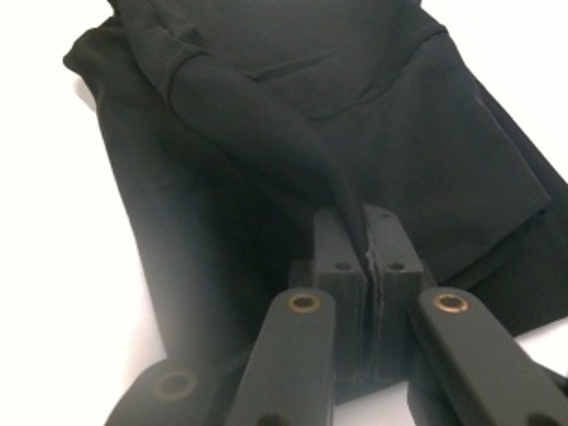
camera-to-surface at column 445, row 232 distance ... 16.1 centimeters
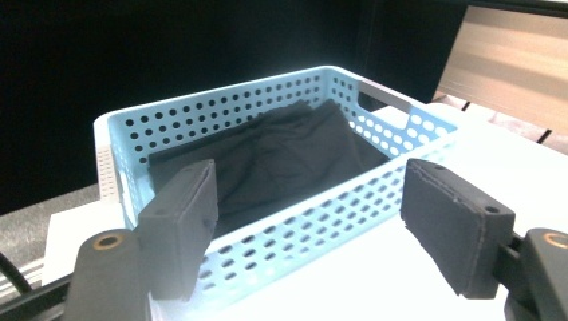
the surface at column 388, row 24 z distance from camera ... 98.1 centimeters
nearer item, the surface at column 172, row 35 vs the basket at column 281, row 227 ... the basket at column 281, row 227
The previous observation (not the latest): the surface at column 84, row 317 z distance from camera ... 16.5 centimeters
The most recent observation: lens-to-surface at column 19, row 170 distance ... 100.8 centimeters
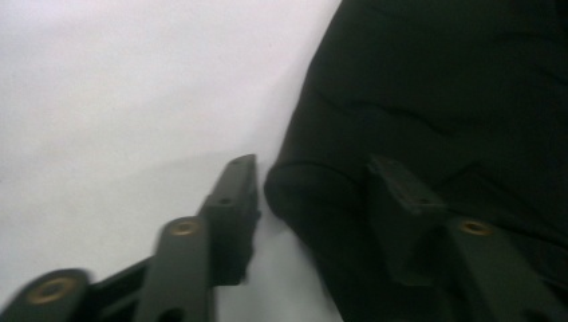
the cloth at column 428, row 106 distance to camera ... 11.8 centimeters
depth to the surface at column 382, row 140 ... 10.5 centimeters
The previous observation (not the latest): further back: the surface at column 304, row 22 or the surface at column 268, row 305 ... the surface at column 304, row 22
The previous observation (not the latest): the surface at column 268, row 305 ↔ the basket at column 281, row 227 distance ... 7.2 centimeters
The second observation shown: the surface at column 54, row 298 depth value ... 6.0 centimeters
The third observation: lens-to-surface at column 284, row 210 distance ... 8.9 centimeters
